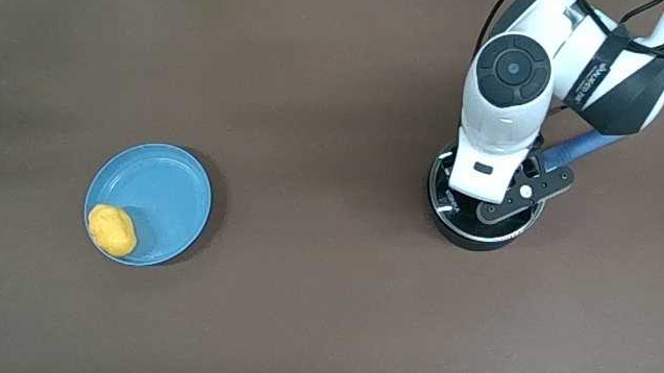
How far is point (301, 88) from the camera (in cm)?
115.9
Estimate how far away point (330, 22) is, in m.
1.198
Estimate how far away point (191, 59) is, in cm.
117.4
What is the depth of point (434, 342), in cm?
102.3
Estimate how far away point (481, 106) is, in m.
0.639
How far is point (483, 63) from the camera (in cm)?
62.9
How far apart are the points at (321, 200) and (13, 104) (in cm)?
55.5
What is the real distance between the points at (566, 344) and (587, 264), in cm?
12.9
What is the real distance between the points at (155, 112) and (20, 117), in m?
0.227
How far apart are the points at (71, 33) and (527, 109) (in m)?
0.926
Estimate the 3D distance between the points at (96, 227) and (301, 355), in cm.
36.1
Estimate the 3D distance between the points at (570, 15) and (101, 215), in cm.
75.1
